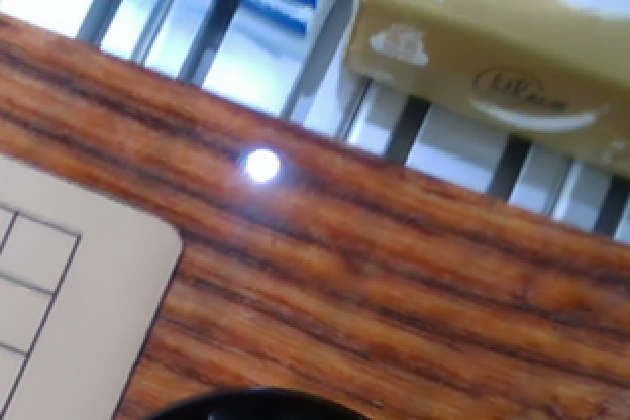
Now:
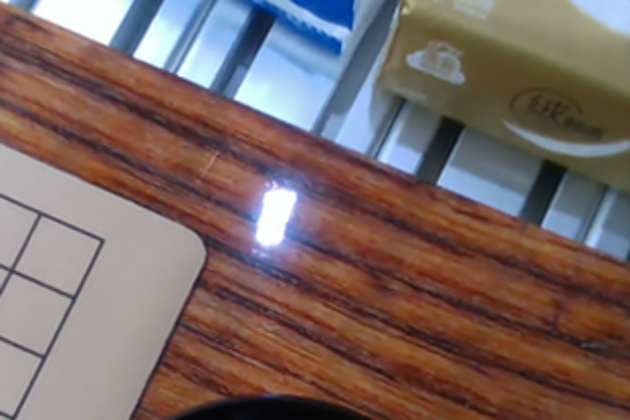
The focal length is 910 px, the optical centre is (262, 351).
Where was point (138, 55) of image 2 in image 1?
[105, 45]
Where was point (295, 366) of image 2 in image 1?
[273, 352]
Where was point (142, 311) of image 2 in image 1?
[121, 305]
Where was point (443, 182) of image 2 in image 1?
[412, 162]
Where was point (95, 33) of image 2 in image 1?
[61, 26]
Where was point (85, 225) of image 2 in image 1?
[61, 221]
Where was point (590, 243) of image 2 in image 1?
[557, 216]
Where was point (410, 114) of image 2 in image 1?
[377, 93]
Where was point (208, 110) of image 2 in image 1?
[178, 99]
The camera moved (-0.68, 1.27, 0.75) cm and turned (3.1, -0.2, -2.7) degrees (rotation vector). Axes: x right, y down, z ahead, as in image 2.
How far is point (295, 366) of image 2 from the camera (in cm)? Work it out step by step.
Same point in image 1: (273, 352)
Lens distortion: small
With the camera's turn undone = (273, 352) rotated by (-3.1, 0.2, 2.7) degrees = (275, 402)
Shift in y = 402 - 366 = 36 px
Pixels from centre = 402 - 351 = 51 px
Depth = (focal length * move down - pixels from centre * move ahead) / shift = (910 * 1.27 - 51 * 0.75) / 36 = (1155.7 - 38.25) / 36 = 1117.45 / 36 = 31.0 cm
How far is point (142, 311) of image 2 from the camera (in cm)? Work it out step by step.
Same point in image 1: (121, 305)
Lens distortion: small
With the camera's turn undone = (121, 305) rotated by (-3.1, 0.2, 2.7) degrees = (126, 348)
Shift in y = 348 - 311 = 37 px
Pixels from centre = 348 - 351 = -3 px
Depth = (focal length * move down - pixels from centre * move ahead) / shift = (910 * 1.27 - (-3) * 0.75) / 37 = (1155.7 - (-2.25)) / 37 = 1157.95 / 37 = 31.3 cm
